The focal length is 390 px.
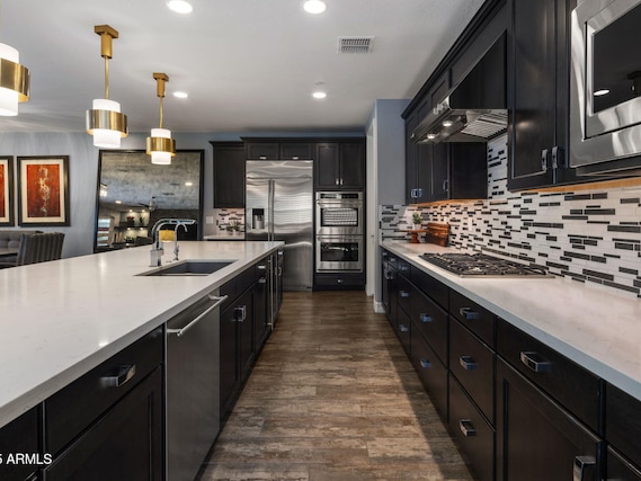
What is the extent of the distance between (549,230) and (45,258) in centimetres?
495

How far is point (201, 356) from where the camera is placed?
1626mm

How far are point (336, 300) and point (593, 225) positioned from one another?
3956 millimetres

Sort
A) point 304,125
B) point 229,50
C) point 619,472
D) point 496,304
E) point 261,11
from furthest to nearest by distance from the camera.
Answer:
point 304,125 > point 229,50 > point 261,11 > point 496,304 > point 619,472

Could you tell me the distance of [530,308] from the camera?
4.18ft

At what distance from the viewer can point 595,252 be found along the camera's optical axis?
1.67 m

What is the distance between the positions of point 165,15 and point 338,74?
171 cm

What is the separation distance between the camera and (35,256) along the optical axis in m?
4.26

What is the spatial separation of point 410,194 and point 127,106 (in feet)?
12.7

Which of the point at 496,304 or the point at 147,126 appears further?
the point at 147,126

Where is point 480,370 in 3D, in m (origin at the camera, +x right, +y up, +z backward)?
(0.64, -0.52, -1.52)

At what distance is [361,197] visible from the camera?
5.99 m

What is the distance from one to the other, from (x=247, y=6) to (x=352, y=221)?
3.71 meters

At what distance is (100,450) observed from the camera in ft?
3.03

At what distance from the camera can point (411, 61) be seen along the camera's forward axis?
11.7ft

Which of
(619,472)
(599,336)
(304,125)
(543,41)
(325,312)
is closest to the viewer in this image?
(619,472)

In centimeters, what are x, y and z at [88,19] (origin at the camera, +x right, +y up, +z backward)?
(-171, 163, -289)

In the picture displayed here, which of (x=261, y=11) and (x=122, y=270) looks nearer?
(x=122, y=270)

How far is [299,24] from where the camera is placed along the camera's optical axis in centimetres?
291

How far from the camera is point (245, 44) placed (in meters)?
3.27

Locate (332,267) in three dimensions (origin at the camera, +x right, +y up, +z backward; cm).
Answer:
(20, -43, -605)

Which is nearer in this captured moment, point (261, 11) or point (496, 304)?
point (496, 304)

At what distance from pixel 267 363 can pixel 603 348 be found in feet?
8.40
